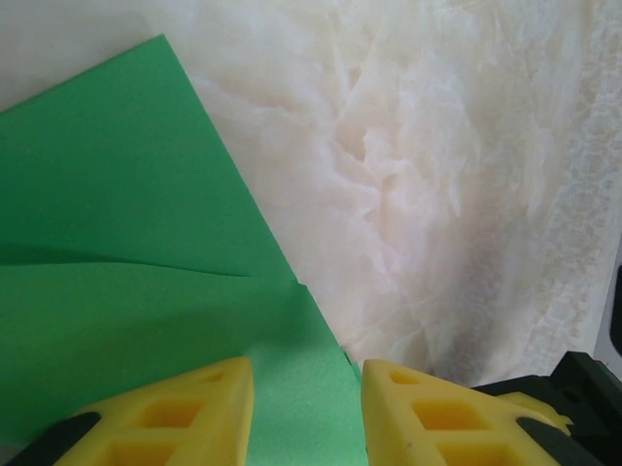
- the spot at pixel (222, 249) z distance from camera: 8.3 cm
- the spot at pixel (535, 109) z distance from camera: 19.8 cm
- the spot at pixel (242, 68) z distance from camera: 8.0 cm
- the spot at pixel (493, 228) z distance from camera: 18.8 cm
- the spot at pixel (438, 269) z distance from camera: 15.7 cm
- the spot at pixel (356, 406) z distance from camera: 13.0 cm
